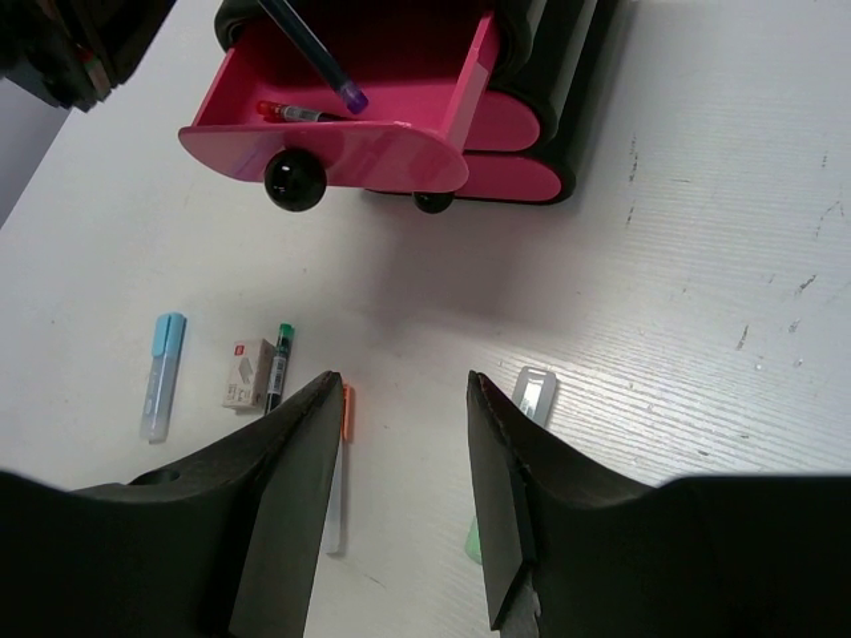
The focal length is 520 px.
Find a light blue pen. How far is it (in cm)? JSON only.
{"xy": [169, 324], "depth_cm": 47.9}
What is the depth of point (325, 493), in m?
0.126
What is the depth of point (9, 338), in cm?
62.1
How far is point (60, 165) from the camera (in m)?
0.726
